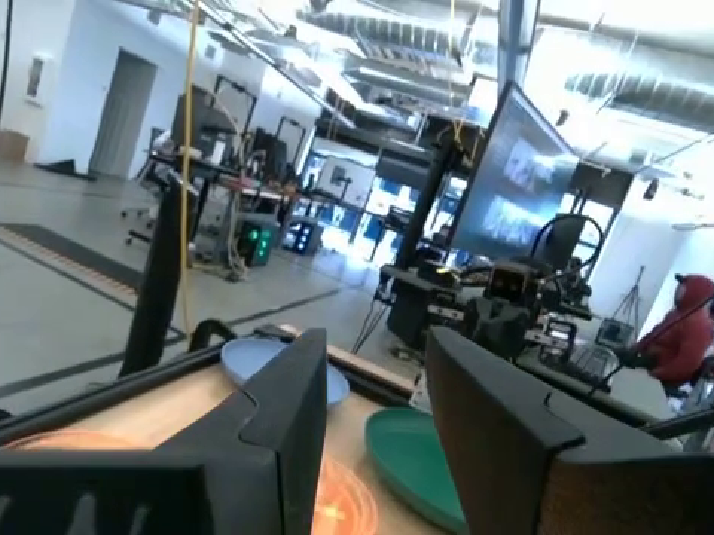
Question: Find the depth of pixel <336, 378>. Roughly is fine.
Answer: roughly 0.8 metres

Question: Find the depth of pixel <560, 69>. Roughly is fine.
Answer: roughly 4.8 metres

Question: Find the depth of pixel <101, 97>. Roughly is fine.
Answer: roughly 6.2 metres

Question: Find the depth of pixel <457, 153>. Roughly is fine.
Answer: roughly 1.4 metres

Question: Find the depth of pixel <170, 242>. Roughly is fine.
Answer: roughly 1.6 metres

Question: Find the depth of pixel <139, 314>. Roughly is fine.
Answer: roughly 1.7 metres

Question: Roughly how far is pixel <457, 153> from pixel <139, 314> in the actual scene? Roughly is fine.
Answer: roughly 1.2 metres

